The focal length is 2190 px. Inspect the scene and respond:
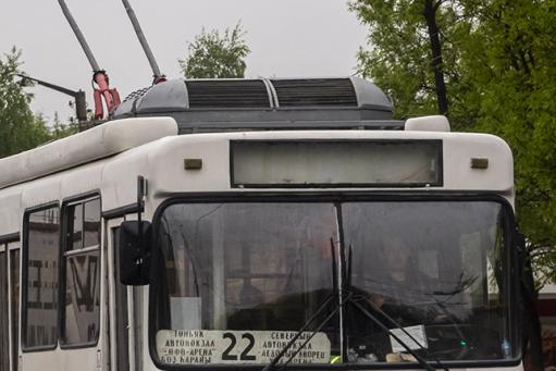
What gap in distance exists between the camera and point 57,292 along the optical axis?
14.4m

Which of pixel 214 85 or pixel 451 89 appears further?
pixel 451 89

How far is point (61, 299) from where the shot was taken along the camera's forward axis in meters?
14.4

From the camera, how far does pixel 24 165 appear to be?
51.5 ft

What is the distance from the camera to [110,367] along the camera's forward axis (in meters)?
13.3

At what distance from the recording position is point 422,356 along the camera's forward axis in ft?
41.8

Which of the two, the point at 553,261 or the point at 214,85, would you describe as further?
the point at 553,261

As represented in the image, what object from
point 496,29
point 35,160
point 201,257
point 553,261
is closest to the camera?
point 201,257

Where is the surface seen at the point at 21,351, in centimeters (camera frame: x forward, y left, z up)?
(1515, 179, -116)

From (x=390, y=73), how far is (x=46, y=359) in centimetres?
2163

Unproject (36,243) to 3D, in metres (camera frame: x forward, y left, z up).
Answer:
(14.95, 1.66, -0.40)

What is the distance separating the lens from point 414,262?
12.8 m

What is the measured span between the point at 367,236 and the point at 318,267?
0.38 metres

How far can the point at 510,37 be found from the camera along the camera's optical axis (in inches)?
1067

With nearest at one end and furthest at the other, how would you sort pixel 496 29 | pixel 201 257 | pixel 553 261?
pixel 201 257 → pixel 496 29 → pixel 553 261

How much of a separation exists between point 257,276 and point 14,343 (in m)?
3.28

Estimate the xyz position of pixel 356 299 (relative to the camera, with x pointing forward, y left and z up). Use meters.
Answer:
(12.68, -0.45, -0.66)

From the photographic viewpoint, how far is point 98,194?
13694mm

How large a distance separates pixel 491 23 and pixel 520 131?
1462mm

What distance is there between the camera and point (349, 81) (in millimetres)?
14990

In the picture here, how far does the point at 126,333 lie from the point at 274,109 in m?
2.30

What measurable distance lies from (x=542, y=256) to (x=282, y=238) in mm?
21339

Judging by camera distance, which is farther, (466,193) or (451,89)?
(451,89)
